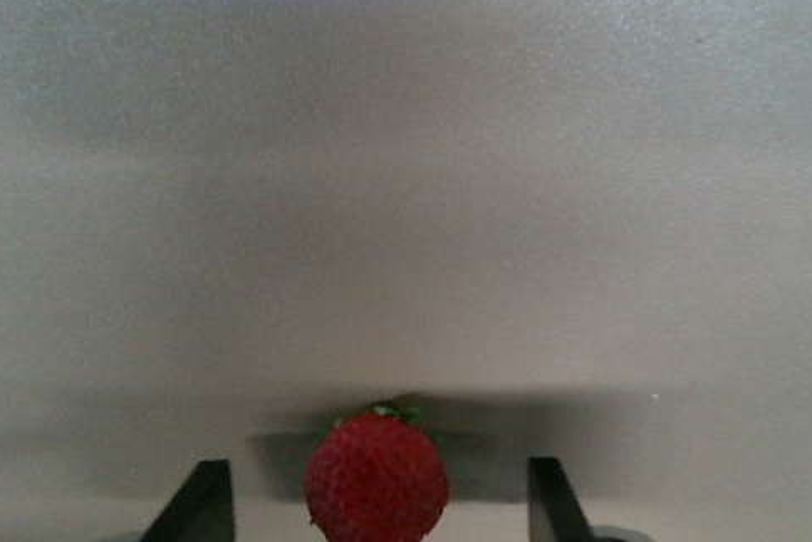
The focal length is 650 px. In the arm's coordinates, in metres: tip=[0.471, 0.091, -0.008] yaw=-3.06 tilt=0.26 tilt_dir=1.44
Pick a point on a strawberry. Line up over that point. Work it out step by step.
Strawberry: pixel (376, 485)
Spot straight below the gripper: (380, 485)
Gap right in the image ≈ 0.002 m
Gap up in the image ≈ 0.021 m
Image right, in the arm's axes = (cos(yaw), sin(yaw)) = (cos(-3.06), sin(-3.06)) = (-0.997, -0.082)
Image up, in the arm's axes = (-sin(yaw), cos(yaw)) = (0.082, -0.997)
Move = gap right * image right + gap up * image up = 0.002 * (-0.997, -0.082) + 0.021 * (0.082, -0.997) = (0.000, -0.021) m
New position = tip + move = (0.471, 0.091) + (0.000, -0.021) = (0.471, 0.070) m
Distance to move = sqrt(0.000^2 + (-0.021)^2) = 0.021 m
Lined up to begin with (within 0.02 m)? 0.021 >= 0.02, so no
